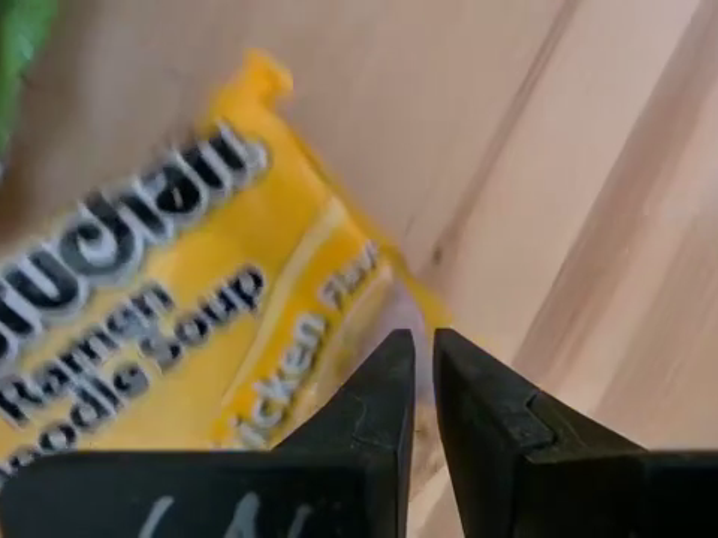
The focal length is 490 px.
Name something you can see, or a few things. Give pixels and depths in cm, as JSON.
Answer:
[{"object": "yellow chicken ramen packet", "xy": [123, 372], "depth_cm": 11.7}]

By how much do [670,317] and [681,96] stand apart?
83 millimetres

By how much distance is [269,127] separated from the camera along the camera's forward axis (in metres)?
0.12

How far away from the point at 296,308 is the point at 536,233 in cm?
8.3

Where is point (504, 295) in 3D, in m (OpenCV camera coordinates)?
(0.048, 0.009, 0.157)

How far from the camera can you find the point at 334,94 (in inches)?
5.13

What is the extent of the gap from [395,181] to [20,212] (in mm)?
92

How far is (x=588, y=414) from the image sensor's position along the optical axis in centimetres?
17.8

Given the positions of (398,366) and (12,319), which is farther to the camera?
(12,319)

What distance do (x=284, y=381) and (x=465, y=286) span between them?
0.06 metres

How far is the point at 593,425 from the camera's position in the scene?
0.204 ft

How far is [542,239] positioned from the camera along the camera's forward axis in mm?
158

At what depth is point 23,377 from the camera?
110mm

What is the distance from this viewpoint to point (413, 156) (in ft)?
0.46

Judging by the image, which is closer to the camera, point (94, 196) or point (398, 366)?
point (398, 366)

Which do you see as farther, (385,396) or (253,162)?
(253,162)

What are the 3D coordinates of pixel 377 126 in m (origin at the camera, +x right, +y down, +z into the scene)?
(0.005, -0.040, 0.135)

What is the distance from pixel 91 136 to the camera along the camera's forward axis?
0.12 meters
